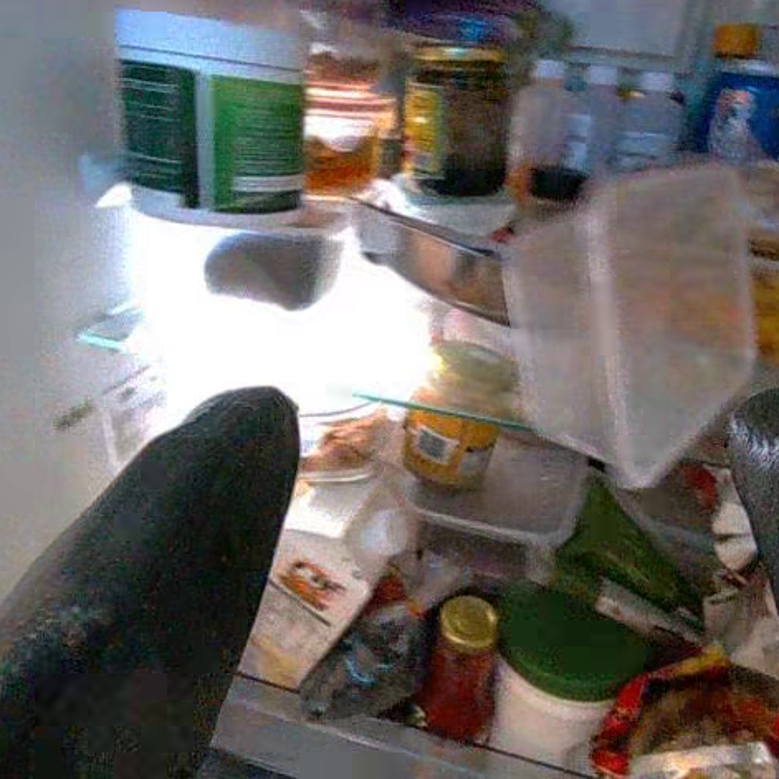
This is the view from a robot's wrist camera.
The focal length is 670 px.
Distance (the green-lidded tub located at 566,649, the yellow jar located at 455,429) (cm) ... 16
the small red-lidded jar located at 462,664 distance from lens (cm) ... 42
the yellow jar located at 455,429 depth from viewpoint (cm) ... 45
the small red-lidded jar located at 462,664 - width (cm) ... 4
